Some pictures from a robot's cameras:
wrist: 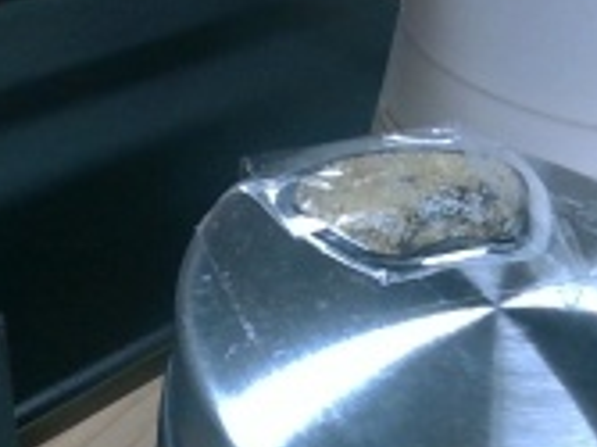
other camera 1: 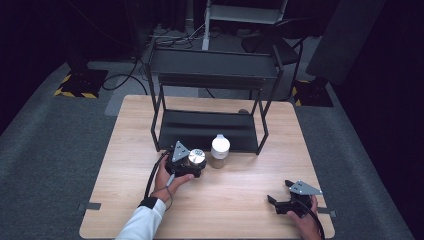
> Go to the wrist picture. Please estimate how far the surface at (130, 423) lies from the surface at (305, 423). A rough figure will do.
Roughly 98 mm.
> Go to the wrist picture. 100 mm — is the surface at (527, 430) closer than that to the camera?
Yes.
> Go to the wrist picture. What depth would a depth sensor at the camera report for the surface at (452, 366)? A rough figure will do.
Roughly 67 mm.
